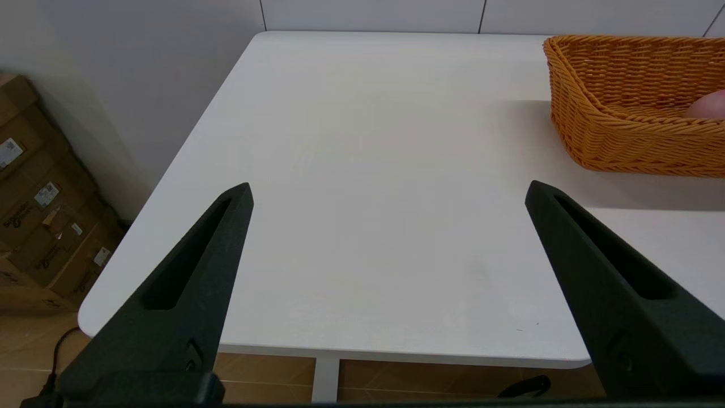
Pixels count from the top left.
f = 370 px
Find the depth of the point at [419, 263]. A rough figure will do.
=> Somewhere near 32 cm.
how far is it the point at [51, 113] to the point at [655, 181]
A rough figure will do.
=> It comes to 117 cm.
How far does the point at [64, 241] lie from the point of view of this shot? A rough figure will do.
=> 96 cm, roughly.
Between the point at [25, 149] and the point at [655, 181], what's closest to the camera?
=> The point at [655, 181].
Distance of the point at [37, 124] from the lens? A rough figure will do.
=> Looks like 84 cm.
